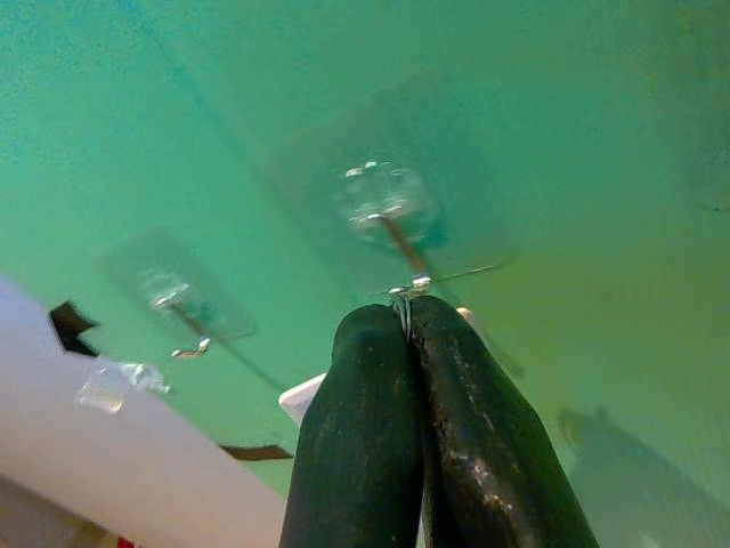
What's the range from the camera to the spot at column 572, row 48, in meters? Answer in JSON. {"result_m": 0.075}
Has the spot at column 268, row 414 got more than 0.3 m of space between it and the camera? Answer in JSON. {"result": false}
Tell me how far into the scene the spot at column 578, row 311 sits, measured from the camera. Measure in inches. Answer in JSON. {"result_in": 4.5}
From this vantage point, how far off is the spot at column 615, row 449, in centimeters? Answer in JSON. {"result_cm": 14.8}
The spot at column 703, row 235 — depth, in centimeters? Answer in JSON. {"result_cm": 9.1}
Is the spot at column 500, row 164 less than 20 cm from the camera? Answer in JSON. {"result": true}
